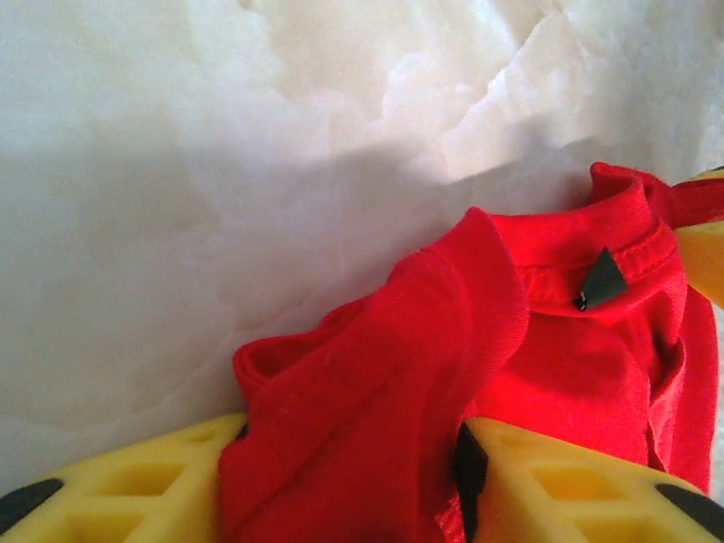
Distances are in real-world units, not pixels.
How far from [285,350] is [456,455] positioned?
0.041 m

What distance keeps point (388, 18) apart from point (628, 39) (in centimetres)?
14.0

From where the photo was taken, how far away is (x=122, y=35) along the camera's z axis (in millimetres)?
74

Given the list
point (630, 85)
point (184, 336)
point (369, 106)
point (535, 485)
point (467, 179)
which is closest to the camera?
point (535, 485)

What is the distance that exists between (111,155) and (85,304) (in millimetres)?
26

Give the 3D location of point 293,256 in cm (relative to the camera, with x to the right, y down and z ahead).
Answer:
(-1.3, -0.4, 9.8)

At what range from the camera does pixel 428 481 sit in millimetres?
81

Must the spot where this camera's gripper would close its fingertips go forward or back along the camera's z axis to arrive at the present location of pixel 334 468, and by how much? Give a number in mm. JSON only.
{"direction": "back", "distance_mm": 24}

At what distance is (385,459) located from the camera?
71 mm

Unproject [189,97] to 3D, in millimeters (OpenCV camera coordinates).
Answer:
(-30, -33, 81)

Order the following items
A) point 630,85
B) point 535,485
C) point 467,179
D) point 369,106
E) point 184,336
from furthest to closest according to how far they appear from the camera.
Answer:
point 630,85
point 467,179
point 369,106
point 184,336
point 535,485

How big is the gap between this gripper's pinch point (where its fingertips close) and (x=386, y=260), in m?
0.044

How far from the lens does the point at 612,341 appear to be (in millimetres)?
134

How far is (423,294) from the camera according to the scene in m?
0.085

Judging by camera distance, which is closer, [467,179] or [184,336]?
[184,336]

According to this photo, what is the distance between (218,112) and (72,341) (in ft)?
0.159

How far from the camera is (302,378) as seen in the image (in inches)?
2.98

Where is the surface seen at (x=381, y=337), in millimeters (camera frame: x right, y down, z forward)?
(5, 11, 79)

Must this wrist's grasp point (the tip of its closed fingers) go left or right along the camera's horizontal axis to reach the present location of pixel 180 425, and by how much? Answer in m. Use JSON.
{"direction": "left", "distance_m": 0.035}

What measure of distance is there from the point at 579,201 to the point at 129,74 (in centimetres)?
16.2

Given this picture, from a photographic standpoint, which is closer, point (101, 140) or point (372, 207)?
point (101, 140)

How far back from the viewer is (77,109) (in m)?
0.071

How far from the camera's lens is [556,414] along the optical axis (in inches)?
4.54

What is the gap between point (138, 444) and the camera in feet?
0.252

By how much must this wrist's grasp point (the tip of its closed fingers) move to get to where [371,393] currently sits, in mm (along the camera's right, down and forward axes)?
(2, -15, -20)

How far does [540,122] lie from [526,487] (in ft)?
0.420

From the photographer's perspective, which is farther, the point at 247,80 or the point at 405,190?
the point at 405,190
